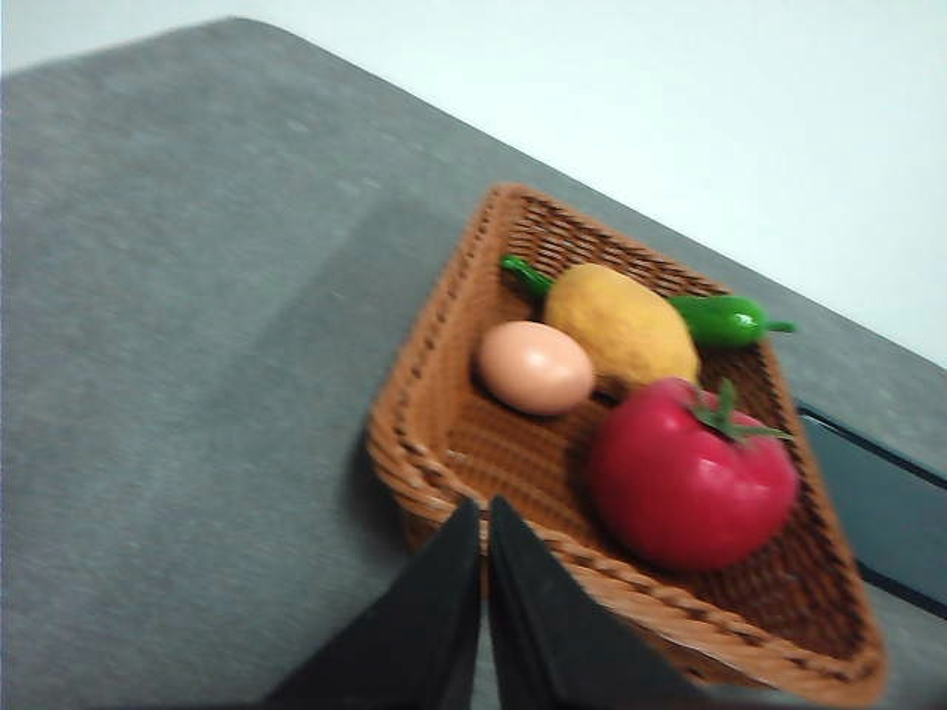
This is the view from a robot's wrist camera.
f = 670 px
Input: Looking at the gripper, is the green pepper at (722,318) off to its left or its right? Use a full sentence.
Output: To line up with the green pepper at (722,318), the gripper must shift right.
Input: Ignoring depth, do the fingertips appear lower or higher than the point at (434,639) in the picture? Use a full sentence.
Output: The fingertips are higher in the picture.
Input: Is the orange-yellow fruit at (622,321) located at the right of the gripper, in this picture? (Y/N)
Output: Y.
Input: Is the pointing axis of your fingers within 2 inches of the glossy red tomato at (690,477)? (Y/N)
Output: N.
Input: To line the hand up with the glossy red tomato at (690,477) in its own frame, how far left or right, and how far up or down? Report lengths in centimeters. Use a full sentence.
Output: The in-plane displacement from the gripper axis to the glossy red tomato at (690,477) amounts to 7.6 centimeters to the right and 6.0 centimeters down.
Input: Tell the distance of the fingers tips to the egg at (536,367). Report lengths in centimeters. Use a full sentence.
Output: Measured from the fingertips, the egg at (536,367) is 19.1 centimeters away.
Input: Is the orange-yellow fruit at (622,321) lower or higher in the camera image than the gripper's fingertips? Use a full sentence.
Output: In the camera image, the orange-yellow fruit at (622,321) appears higher than the gripper's fingertips.
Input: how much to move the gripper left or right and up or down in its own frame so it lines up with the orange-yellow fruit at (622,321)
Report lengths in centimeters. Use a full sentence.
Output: In the gripper's own frame, pointing the fingers straight at the orange-yellow fruit at (622,321) calls for a shift of 6.9 centimeters to the right and 3.3 centimeters down.
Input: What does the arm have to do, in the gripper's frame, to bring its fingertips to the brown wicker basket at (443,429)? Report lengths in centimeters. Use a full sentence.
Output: The TCP reaches the brown wicker basket at (443,429) after a tool-frame translation of 1.9 centimeters to the left, 6.1 centimeters down and 15.5 centimeters forward.
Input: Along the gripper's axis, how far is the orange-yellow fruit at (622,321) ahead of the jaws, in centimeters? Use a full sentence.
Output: Counting only the direction the gripper points, the orange-yellow fruit at (622,321) is ahead of the jaw tips by 22.4 centimeters.
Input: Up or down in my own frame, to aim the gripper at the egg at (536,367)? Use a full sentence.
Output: In gripper coordinates, pointing straight at the egg at (536,367) requires the gripper to move down.
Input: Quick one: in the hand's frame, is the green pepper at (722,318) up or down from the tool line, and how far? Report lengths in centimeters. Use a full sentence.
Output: For the arm to point straight at the green pepper at (722,318), its up/down shift in the end effector's frame is 4.8 centimeters down.
